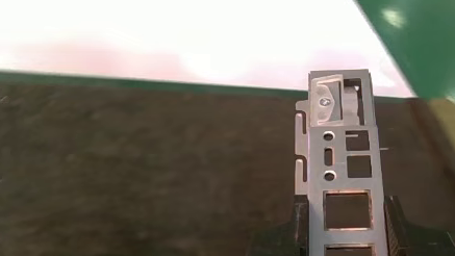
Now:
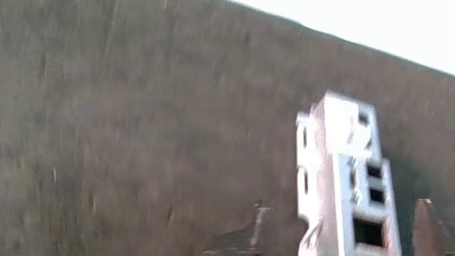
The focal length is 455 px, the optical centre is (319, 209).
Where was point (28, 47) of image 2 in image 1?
out of view
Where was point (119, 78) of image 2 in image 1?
out of view
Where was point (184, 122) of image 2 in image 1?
[41, 206]
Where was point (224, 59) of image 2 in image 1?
[69, 138]
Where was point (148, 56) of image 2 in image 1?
out of view
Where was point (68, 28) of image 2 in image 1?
out of view
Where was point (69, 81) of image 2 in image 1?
out of view
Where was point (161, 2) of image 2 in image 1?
out of view
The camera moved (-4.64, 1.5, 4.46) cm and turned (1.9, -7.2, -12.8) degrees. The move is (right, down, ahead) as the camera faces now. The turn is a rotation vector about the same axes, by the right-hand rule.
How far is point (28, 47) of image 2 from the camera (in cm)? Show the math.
Same point in image 1: out of view, so can't triangulate
Estimated depth ≈ 16.7 cm
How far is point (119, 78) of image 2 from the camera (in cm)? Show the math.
Same point in image 1: out of view, so can't triangulate
Estimated depth ≈ 17.8 cm
